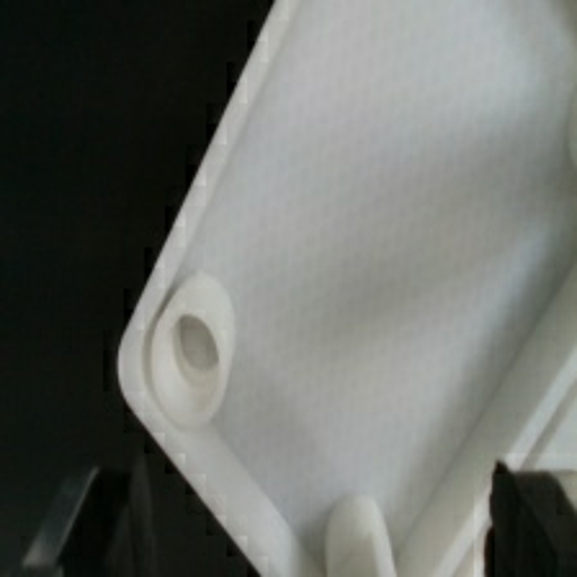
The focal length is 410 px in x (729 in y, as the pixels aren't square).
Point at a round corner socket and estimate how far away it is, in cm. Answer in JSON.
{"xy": [194, 338], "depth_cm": 19.8}
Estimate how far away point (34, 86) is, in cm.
18.4
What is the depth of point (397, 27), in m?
0.177
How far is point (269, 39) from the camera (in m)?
0.175
